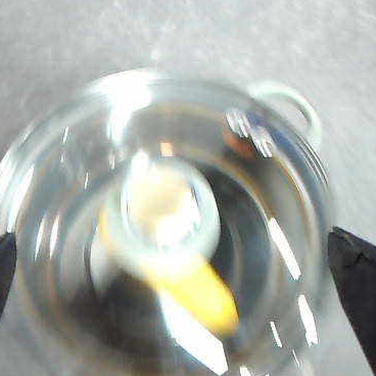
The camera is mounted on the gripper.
Question: Which way should you move, and how far in each direction, so you point directly at the corn at [190, 289]?
Answer: 0.5 inches to the right and 5.8 inches down should do it.

Question: Which side would I find the lid at [42, 213] on relative to my fingers, left or right?
Answer: That's left.

Question: how far ahead of the gripper tips is the corn at [190, 289] along its axis
Answer: Still 7.0 inches.

